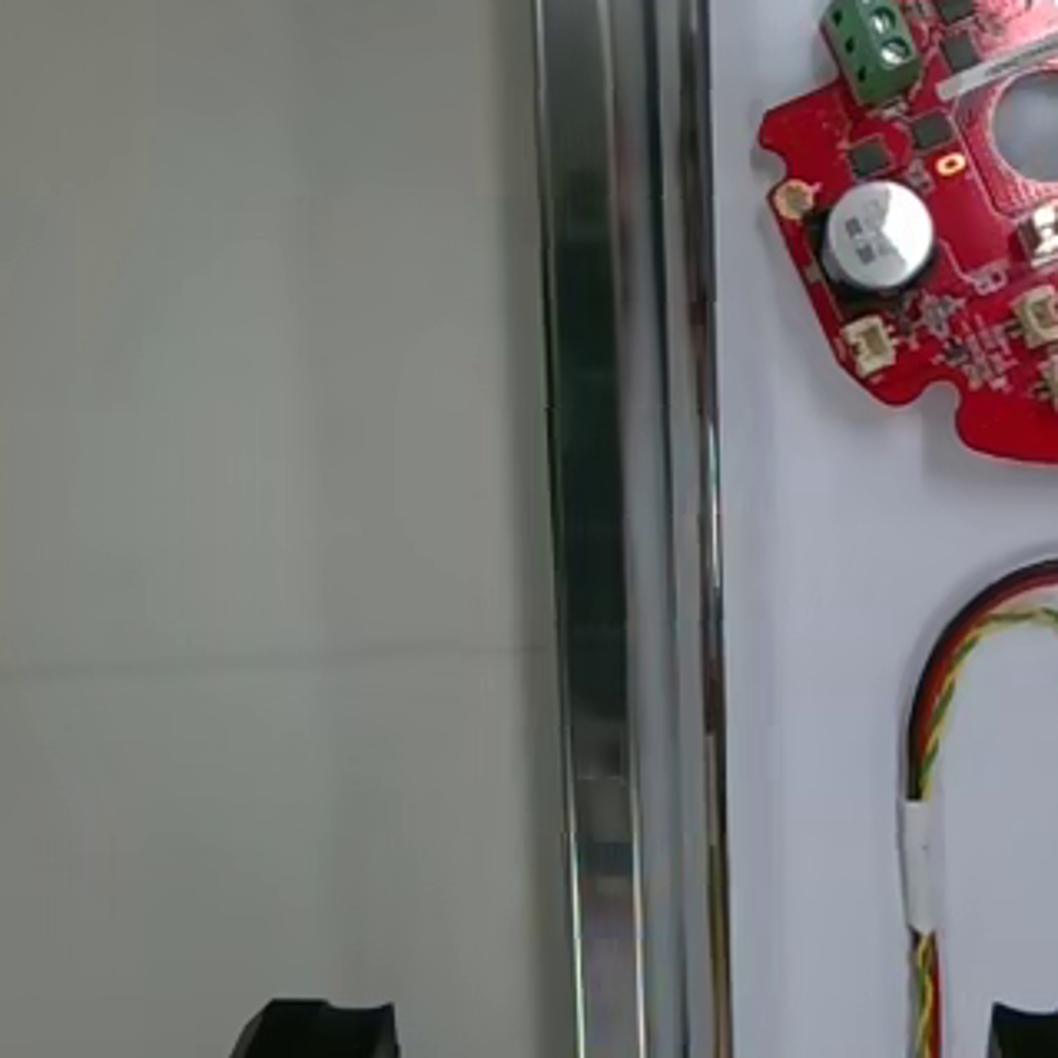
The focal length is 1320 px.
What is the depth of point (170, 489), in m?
0.219
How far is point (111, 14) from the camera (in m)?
0.211
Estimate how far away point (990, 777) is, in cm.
22.6
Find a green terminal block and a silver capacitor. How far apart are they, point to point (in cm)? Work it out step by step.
Green terminal block: pixel (867, 28), depth: about 20.0 cm
Silver capacitor: pixel (873, 233), depth: about 19.0 cm
Offset in the image plane: about 3.3 cm
Depth offset = 20.0 - 19.0 = 1.0 cm
Total distance = sqrt(offset in the image plane^2 + depth offset^2) = sqrt(3.3^2 + 1.0^2) = 3.4 cm
